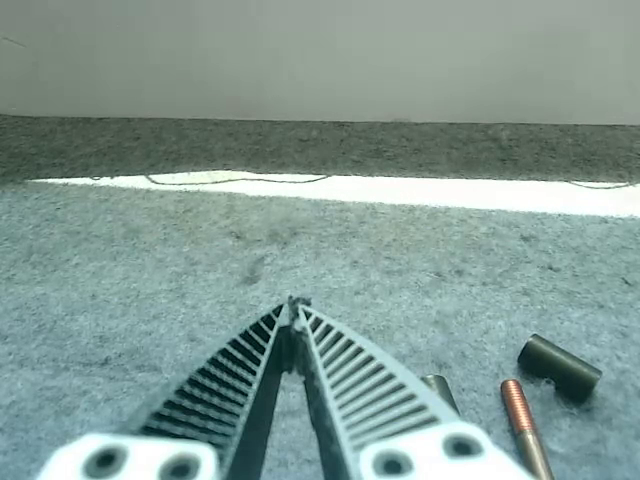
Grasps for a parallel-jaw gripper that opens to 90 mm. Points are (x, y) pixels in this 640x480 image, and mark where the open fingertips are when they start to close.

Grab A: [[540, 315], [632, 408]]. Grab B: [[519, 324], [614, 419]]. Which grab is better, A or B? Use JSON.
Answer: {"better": "B", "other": "slips"}

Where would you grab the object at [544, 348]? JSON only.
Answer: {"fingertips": [[531, 413], [578, 339]]}

